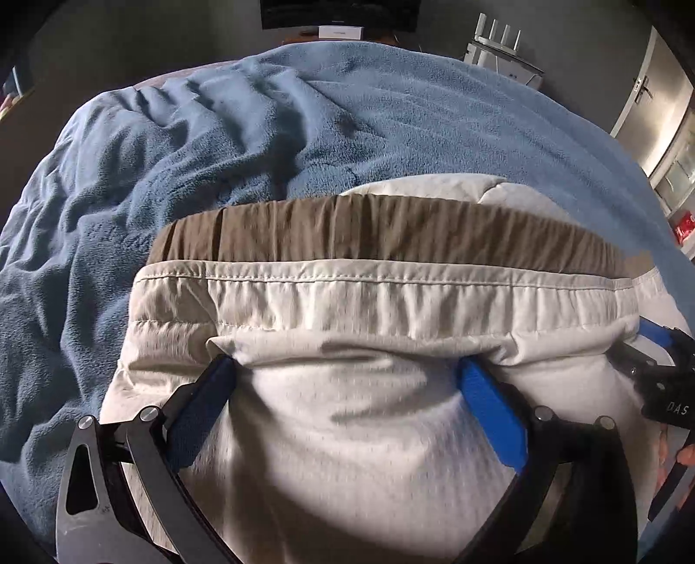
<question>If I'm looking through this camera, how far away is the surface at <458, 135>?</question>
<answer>26.1 centimetres</answer>
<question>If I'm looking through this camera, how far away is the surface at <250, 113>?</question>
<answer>25.1 centimetres</answer>
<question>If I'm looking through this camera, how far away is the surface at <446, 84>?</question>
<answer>30.2 centimetres</answer>
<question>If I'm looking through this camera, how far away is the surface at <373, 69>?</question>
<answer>31.0 centimetres</answer>
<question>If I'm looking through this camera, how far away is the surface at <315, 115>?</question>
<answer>25.2 centimetres</answer>
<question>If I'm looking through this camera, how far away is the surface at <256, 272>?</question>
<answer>10.5 centimetres</answer>
